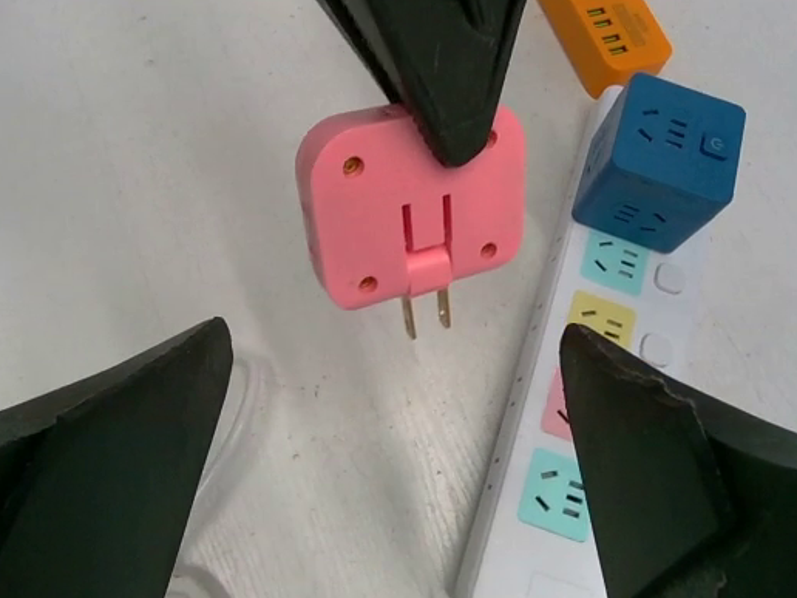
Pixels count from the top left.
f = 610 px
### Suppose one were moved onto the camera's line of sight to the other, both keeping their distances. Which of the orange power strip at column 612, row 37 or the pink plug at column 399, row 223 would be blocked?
the orange power strip

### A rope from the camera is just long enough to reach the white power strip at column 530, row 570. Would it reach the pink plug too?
yes

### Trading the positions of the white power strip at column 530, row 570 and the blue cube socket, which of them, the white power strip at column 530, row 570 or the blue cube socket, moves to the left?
the blue cube socket

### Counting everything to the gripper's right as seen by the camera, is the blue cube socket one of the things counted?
yes

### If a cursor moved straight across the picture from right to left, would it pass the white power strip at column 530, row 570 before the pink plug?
yes

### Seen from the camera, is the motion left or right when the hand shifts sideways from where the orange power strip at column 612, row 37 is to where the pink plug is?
left

